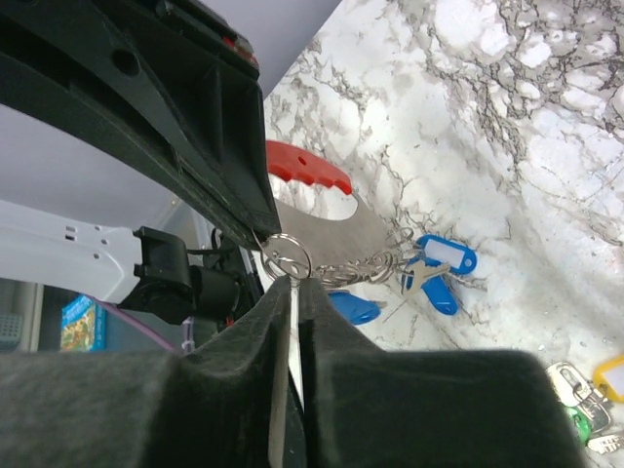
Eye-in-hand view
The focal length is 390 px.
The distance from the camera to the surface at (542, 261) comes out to 267 mm.
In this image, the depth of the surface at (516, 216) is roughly 287 mm.
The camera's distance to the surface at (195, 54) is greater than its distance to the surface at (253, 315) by 57 mm.
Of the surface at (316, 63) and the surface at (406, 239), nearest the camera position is the surface at (406, 239).
